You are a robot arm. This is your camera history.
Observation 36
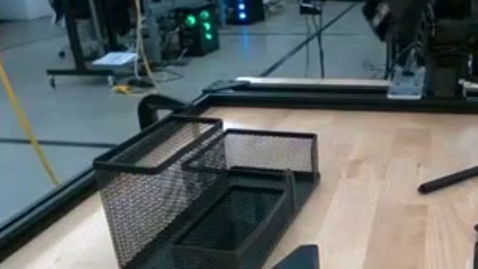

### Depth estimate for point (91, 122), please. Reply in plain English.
About 3351 mm.

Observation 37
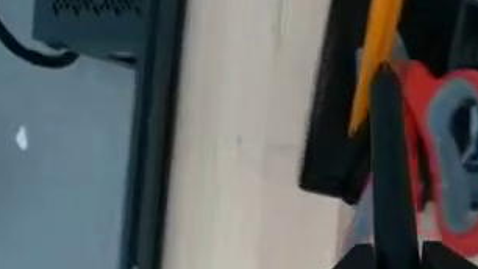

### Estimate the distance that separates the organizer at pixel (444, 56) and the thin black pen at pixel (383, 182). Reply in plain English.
~86 mm

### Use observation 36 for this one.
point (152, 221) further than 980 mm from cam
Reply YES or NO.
NO

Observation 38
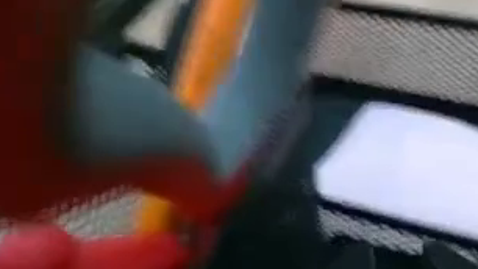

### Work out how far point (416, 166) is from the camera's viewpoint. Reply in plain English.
It's 193 mm away.

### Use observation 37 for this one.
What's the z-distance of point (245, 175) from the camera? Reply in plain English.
Estimated at 324 mm.

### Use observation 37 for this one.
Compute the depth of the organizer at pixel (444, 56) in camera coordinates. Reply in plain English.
It's 177 mm away.

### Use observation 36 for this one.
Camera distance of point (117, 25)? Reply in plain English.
Roughly 4099 mm.

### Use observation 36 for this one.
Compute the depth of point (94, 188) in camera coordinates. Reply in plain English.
About 555 mm from the camera.

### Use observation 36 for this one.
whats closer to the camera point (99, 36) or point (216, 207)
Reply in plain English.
Point (216, 207) is closer to the camera.

